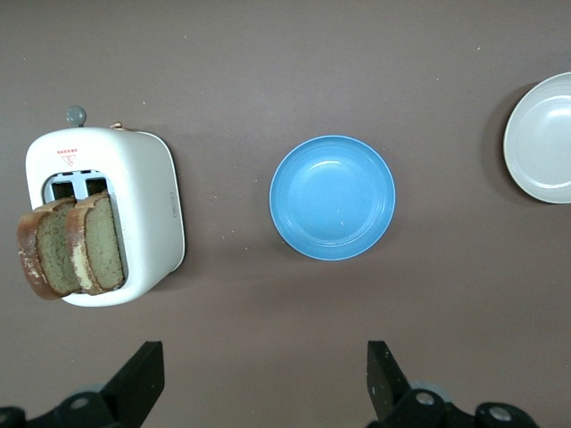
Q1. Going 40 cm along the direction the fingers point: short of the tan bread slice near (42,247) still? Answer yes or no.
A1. no

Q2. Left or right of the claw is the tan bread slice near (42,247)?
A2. left

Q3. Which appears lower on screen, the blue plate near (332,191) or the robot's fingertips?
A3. the robot's fingertips

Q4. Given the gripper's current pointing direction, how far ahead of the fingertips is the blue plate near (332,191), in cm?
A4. approximately 40.4 cm

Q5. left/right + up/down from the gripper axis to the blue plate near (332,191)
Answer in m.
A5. right 0.081 m; up 0.070 m

